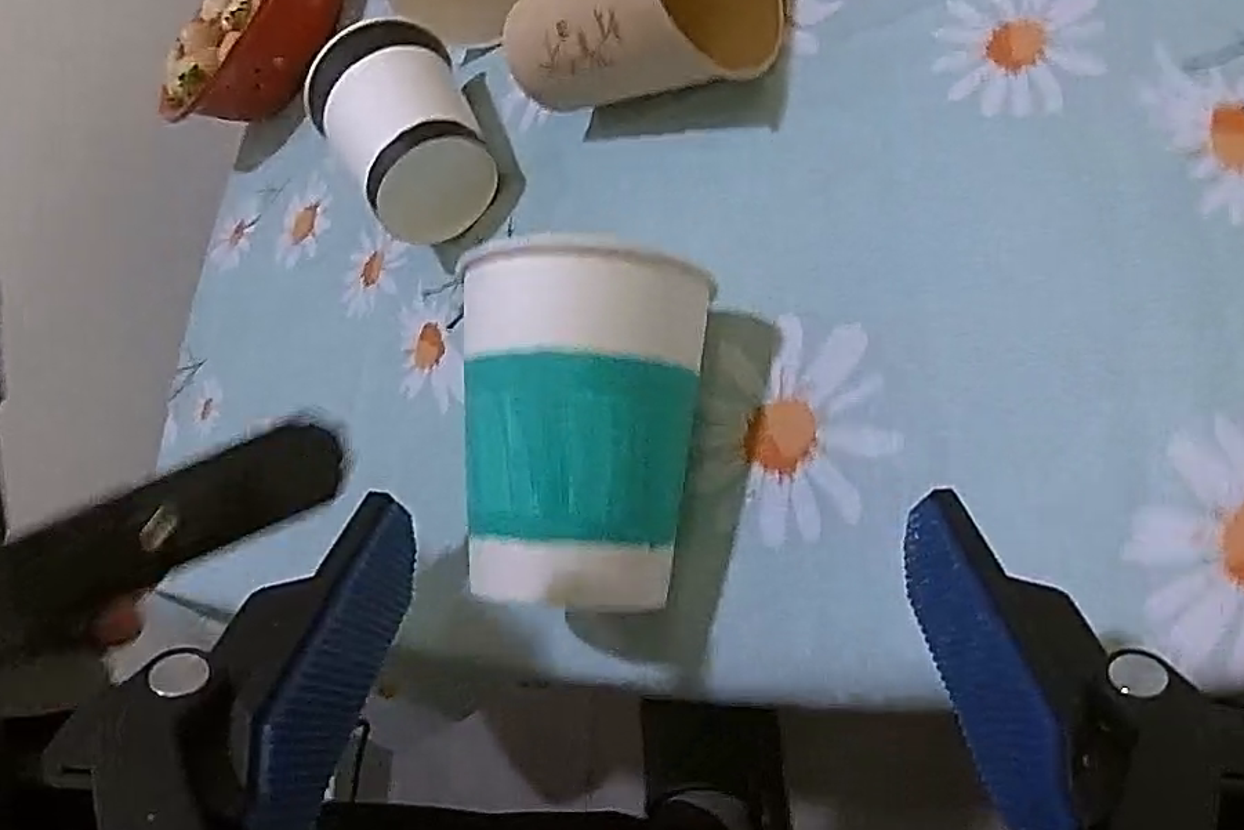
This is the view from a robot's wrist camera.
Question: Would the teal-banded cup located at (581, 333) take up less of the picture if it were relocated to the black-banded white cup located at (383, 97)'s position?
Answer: Yes

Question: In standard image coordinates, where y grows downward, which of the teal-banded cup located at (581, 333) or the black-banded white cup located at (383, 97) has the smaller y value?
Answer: The black-banded white cup

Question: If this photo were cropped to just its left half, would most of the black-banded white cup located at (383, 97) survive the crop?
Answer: Yes

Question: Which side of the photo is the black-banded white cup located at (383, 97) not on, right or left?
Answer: Right

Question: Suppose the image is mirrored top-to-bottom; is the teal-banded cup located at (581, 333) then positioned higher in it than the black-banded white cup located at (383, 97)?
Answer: Yes

